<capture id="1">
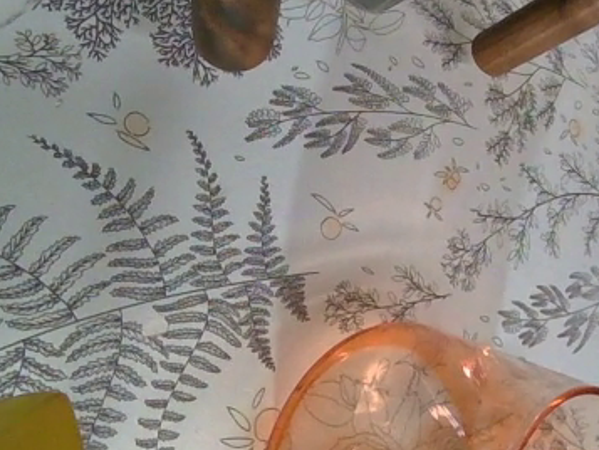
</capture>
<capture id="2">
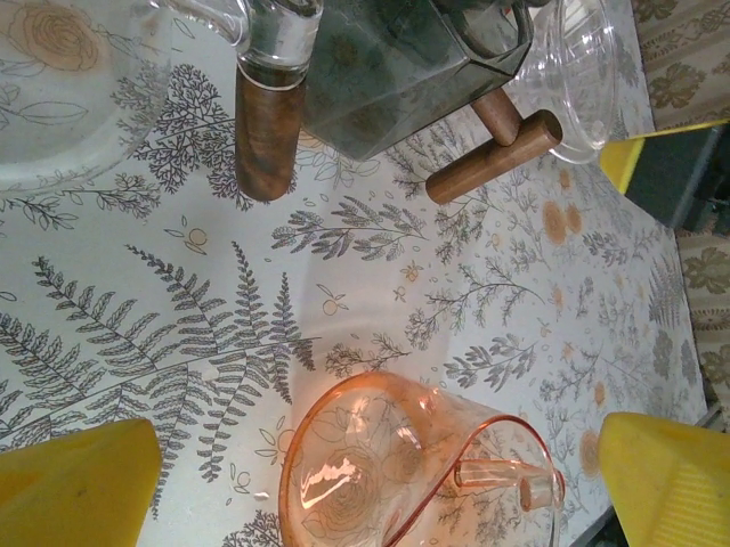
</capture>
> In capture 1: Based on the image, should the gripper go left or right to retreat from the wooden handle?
left
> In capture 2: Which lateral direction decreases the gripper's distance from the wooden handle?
right
